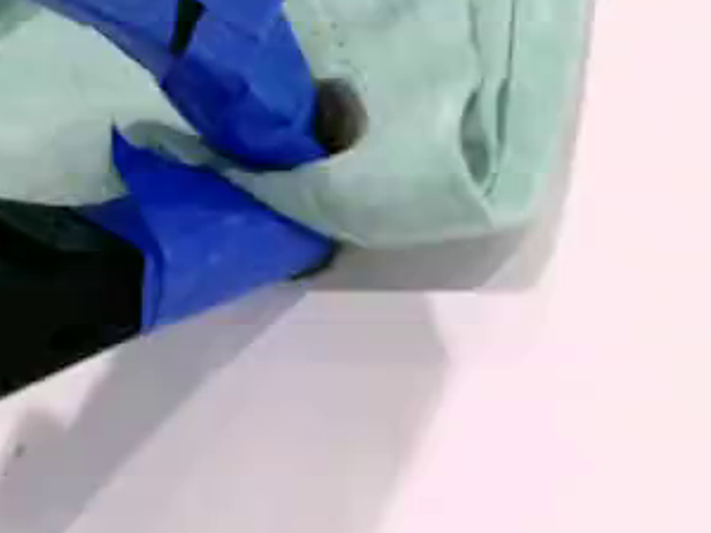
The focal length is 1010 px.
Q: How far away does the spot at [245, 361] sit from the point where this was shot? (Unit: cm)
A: 14.4 centimetres
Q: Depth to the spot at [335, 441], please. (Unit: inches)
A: 5.2 inches
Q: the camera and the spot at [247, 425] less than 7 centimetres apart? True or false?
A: False
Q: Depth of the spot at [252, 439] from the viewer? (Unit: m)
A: 0.139 metres
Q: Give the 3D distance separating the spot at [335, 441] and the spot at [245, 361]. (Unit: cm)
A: 2.0 centimetres
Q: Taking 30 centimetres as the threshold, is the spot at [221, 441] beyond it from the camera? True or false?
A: False
